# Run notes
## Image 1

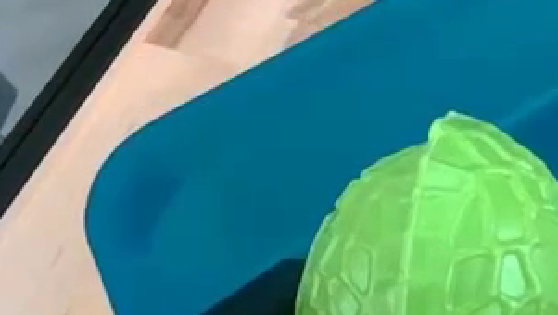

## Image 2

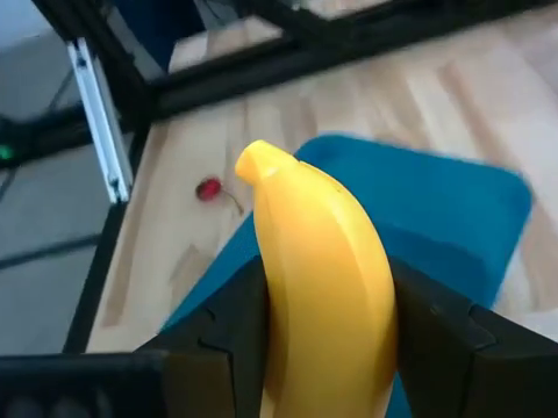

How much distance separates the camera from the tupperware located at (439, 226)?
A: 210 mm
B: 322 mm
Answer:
A
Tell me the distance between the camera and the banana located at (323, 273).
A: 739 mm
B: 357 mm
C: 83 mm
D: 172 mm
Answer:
C
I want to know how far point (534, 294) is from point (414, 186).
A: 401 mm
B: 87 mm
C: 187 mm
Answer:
B
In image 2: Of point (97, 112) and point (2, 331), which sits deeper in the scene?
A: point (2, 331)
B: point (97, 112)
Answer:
A
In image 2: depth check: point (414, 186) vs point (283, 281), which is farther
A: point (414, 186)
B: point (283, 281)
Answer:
A
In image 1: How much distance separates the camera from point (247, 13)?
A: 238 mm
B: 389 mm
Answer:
A
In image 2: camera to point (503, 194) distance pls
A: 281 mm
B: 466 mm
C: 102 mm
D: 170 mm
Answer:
D
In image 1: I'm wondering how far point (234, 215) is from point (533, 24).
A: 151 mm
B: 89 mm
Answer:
B
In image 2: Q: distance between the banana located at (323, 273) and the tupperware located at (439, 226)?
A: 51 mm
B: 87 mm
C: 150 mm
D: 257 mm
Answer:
C
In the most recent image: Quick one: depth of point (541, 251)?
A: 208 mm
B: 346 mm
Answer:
A
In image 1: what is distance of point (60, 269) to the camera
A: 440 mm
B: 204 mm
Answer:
B
